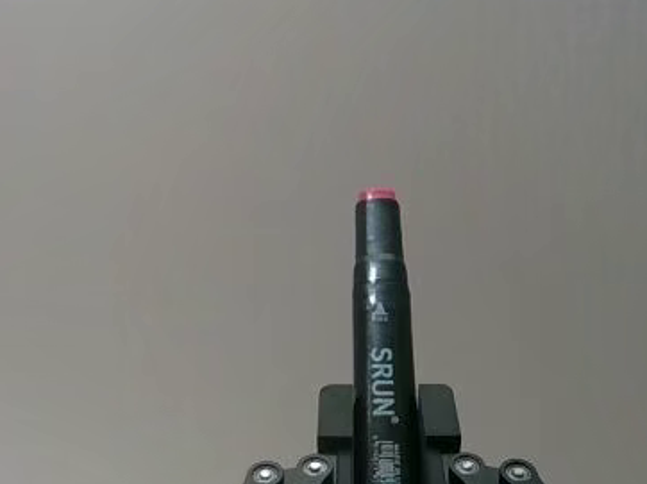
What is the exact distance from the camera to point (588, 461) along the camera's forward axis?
0.308m

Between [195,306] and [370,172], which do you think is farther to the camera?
[195,306]

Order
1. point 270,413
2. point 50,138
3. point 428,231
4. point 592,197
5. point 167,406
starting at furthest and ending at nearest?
point 50,138
point 167,406
point 270,413
point 428,231
point 592,197

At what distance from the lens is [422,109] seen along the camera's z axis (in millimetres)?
334

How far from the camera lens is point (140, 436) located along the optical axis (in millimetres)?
445

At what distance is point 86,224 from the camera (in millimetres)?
452

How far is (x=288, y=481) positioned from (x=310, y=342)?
232 millimetres

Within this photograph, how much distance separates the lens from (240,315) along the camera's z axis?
39.7cm

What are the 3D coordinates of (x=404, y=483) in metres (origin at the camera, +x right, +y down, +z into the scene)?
(0.017, 0.052, 0.149)

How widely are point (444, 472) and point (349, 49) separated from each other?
24.9 centimetres

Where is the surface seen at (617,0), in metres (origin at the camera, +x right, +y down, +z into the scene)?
(0.121, -0.100, 0.287)

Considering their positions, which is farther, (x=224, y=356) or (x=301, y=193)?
(x=224, y=356)

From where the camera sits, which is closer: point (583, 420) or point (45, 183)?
point (583, 420)

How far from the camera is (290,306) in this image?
1.248 ft

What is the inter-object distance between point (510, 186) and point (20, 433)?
0.389 m

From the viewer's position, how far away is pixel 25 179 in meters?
0.476

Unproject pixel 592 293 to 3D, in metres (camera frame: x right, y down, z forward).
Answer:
(0.117, 0.023, 0.302)

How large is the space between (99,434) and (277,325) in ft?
0.548

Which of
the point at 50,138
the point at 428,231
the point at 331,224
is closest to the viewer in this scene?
the point at 428,231

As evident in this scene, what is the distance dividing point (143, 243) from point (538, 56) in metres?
0.252

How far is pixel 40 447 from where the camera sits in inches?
19.45

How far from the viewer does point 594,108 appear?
0.296m

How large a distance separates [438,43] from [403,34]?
19 mm
